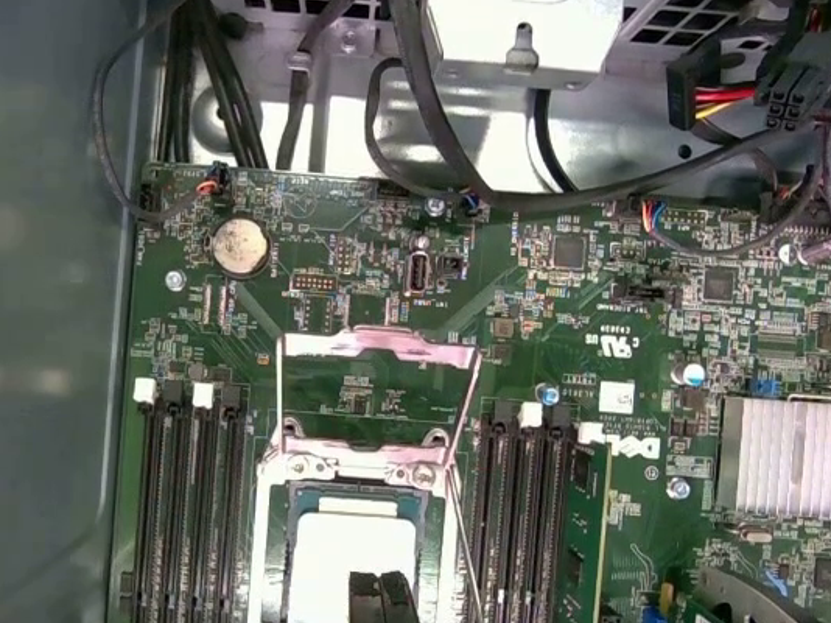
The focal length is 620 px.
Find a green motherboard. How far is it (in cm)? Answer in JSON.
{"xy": [587, 321], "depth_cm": 23.1}
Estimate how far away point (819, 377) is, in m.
0.23
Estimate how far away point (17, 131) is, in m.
0.15
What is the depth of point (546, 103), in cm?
23.8
